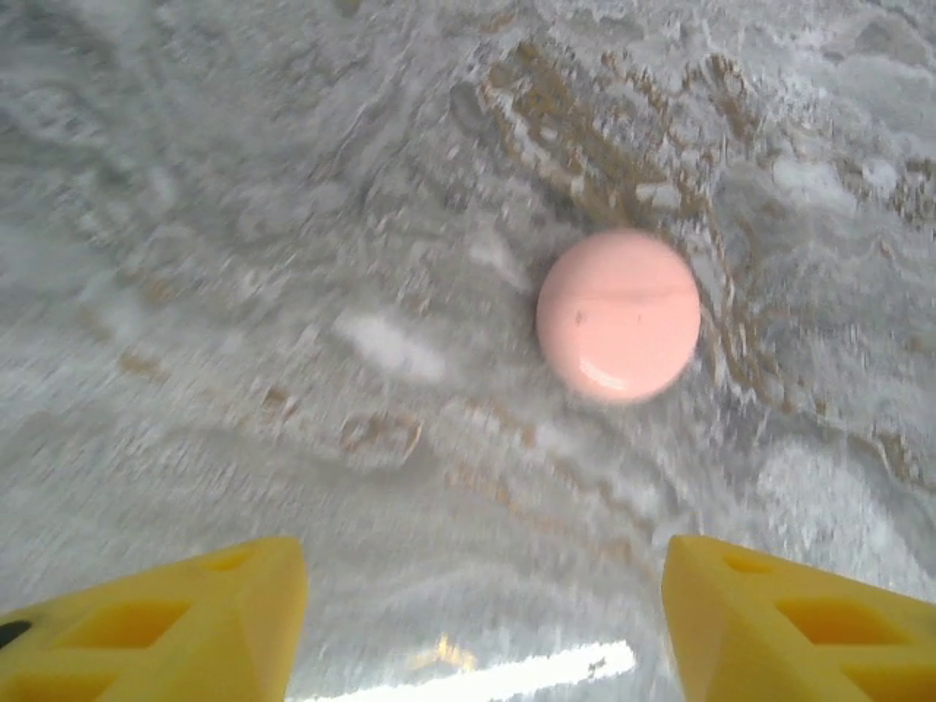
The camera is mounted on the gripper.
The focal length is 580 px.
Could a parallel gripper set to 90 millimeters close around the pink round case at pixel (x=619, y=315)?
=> Yes.
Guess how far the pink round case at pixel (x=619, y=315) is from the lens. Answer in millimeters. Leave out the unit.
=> 156
